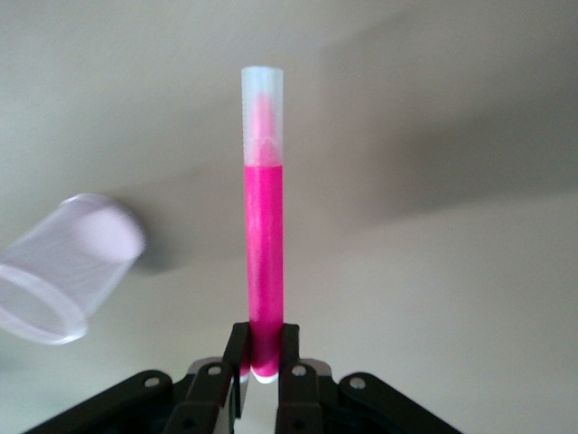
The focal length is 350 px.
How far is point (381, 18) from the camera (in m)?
0.175
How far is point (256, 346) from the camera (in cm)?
14.9
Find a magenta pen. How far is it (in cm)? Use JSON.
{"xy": [262, 80], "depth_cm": 12.2}
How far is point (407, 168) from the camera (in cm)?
22.0
